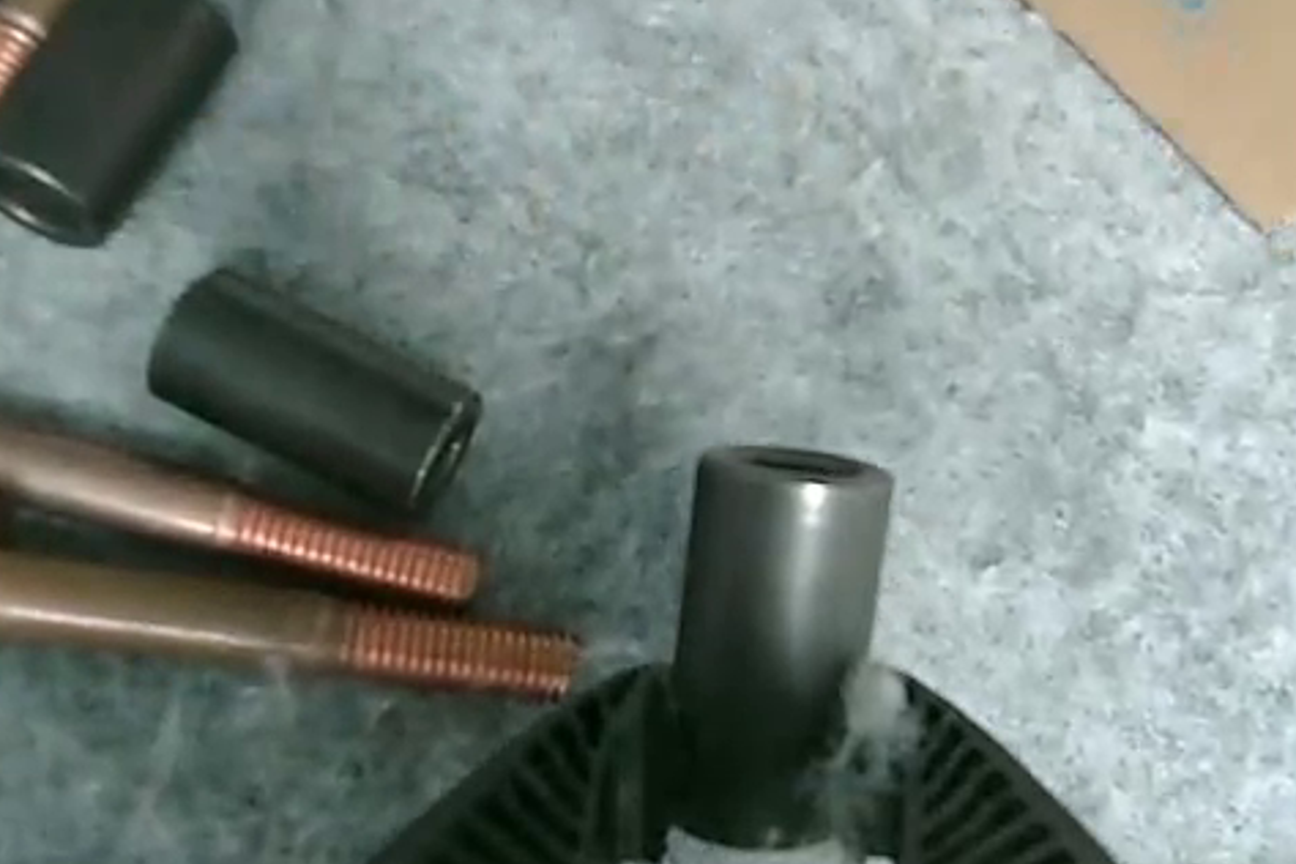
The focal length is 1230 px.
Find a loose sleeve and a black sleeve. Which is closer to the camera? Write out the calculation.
Loose sleeve: pixel (318, 386), depth ~ 14.0 cm
Black sleeve: pixel (783, 602), depth ~ 11.2 cm
Compare the depths: 11.2 < 14.0
Answer: black sleeve
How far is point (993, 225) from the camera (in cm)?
19.0
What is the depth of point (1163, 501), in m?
0.180
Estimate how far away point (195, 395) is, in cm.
13.9
